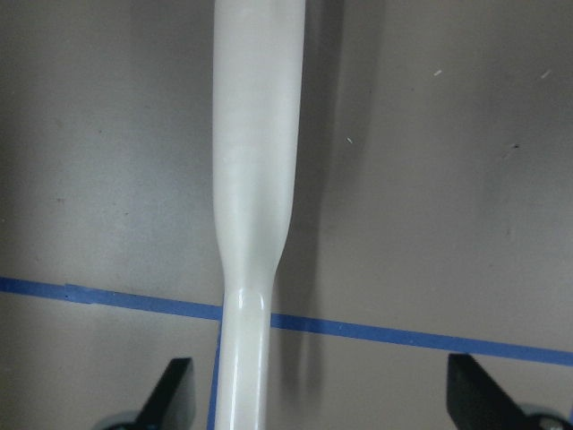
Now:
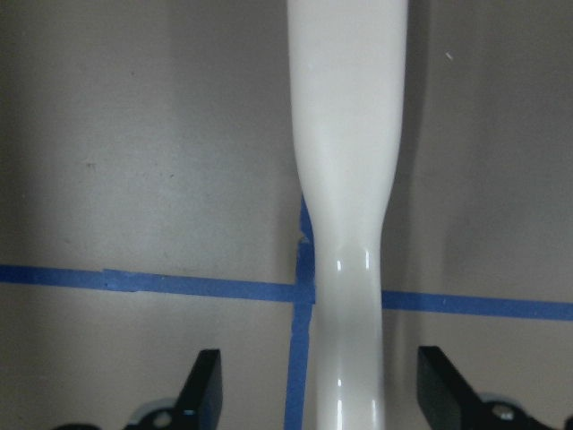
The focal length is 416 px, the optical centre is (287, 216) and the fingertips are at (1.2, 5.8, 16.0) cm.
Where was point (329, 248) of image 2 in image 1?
[233, 291]
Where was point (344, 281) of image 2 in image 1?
[243, 319]
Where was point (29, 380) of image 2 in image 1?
out of view
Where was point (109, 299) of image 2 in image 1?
[69, 309]
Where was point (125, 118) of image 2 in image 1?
[91, 165]
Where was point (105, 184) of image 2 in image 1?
[71, 216]
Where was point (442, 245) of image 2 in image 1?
[341, 281]
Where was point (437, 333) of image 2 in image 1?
[335, 353]
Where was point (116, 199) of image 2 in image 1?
[80, 228]
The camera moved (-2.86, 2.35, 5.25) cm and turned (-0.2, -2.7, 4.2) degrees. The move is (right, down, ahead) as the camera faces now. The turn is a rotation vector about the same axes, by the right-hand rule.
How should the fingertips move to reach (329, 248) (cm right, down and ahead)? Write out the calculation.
Match in image 1: (233, 291)
Lens distortion: small
Corrected for the turn = (233, 291) rotated by (0.2, 2.7, -4.2) degrees = (258, 292)
Parallax in x = 258 − 329 = -71 px
Pixels from centre = 258 − 287 = -29 px
Depth = (focal length × move right − pixels from centre × move ahead) / parallax = (416 × (-2.86) − (-29) × 5.25) / (-71) = (-1189.76 − (-152.25)) / (-71) = -1037.51 / (-71) = 14.6 cm
Right of the camera = (x − centre x) × depth / focal length = (329 − 287) × 14.6 / 416 = 1.5 cm
Down from the camera = (y − centre y) × depth / focal length = (248 − 216) × 14.6 / 416 = 1.1 cm
From the fingertips = (right, down, depth) − fingertips = (1.5, 1.1, 14.6) − (1.2, 5.8, 16.0) = (0.3, -4.7, -1.4) cm
Between the fingers? no
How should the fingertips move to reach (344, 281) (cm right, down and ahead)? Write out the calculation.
Match in image 1: (243, 319)
Lens distortion: small
Corrected for the turn = (243, 319) rotated by (0.2, 2.7, -4.2) degrees = (270, 319)
Parallax in x = 270 − 344 = -74 px
Pixels from centre = 270 − 287 = -17 px
Depth = (focal length × move right − pixels from centre × move ahead) / parallax = (416 × (-2.86) − (-17) × 5.25) / (-74) = (-1189.76 − (-89.25)) / (-74) = -1100.51 / (-74) = 14.9 cm
Right of the camera = (x − centre x) × depth / focal length = (344 − 287) × 14.9 / 416 = 2.0 cm
Down from the camera = (y − centre y) × depth / focal length = (281 − 216) × 14.9 / 416 = 2.3 cm
From the fingertips = (right, down, depth) − fingertips = (2.0, 2.3, 14.9) − (1.2, 5.8, 16.0) = (0.8, -3.5, -1.1) cm
Between the fingers? no
